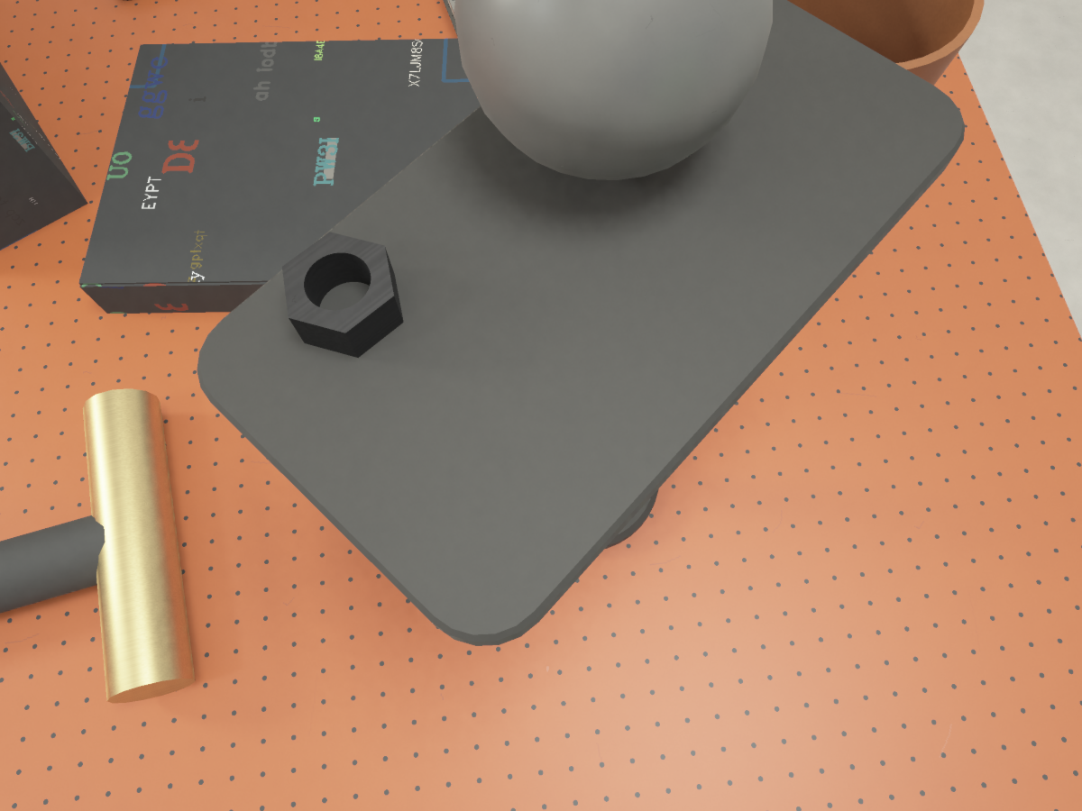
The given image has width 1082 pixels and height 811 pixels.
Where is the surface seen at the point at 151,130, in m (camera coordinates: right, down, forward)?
(-0.173, -0.122, 0.355)

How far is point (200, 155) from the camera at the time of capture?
34.9 cm

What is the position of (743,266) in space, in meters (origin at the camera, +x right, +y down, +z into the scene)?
(0.040, -0.027, 0.158)

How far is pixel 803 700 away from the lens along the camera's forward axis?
0.914 ft

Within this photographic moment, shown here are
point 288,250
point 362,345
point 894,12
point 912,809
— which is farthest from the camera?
point 288,250

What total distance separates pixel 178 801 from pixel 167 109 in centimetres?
28.4

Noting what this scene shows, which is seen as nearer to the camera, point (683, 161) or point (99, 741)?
point (683, 161)

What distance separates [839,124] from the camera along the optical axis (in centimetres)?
17.2

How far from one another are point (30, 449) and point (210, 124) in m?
0.16

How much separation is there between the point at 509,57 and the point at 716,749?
0.768ft

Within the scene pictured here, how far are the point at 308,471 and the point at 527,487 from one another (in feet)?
0.13

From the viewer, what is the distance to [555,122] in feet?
0.44

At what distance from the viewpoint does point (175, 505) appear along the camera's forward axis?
31.1 cm

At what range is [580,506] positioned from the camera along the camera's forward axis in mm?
140

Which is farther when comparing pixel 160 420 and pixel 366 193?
pixel 366 193

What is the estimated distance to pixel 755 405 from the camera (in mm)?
323

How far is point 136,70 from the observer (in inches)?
14.54

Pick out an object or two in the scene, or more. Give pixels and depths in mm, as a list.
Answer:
- nut (334, 271): 154 mm
